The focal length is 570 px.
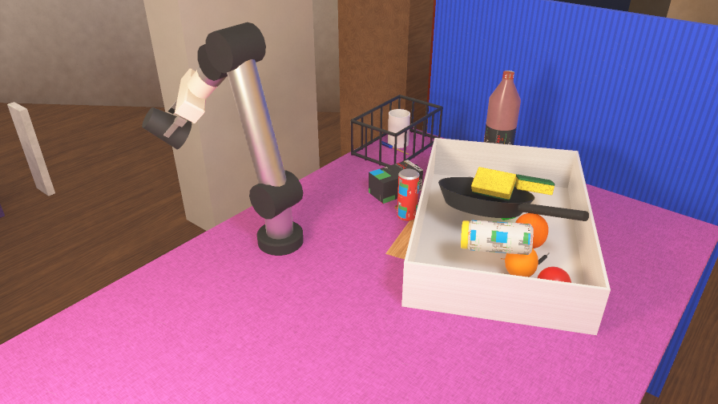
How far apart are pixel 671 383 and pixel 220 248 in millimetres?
1753

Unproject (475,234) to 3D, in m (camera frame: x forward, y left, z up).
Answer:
(1.234, -0.253, -0.071)

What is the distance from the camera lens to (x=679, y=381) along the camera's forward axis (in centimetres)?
212.0

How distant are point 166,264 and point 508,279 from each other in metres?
0.787

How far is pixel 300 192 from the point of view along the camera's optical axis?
1.351m

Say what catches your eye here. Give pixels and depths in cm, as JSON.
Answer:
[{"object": "jar", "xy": [497, 236], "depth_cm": 122.3}, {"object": "box", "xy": [389, 180], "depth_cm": 155.1}, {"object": "sponge", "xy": [494, 183], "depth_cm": 143.3}]

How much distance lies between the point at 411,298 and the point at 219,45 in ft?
2.175

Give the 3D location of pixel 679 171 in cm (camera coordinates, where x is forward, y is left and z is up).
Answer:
(168.3, -95.2, 8.9)

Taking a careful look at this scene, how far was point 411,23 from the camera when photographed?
2.743m

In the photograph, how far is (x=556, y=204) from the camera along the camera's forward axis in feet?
5.152

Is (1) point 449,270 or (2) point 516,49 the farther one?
(2) point 516,49

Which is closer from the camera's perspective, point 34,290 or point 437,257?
point 437,257

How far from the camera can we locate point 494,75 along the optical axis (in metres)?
1.941

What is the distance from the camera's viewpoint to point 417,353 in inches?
43.85

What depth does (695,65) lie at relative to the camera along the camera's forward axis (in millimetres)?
1543

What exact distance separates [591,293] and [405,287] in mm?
367

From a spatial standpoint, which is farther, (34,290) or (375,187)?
(34,290)

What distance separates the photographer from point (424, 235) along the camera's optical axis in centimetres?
144.5
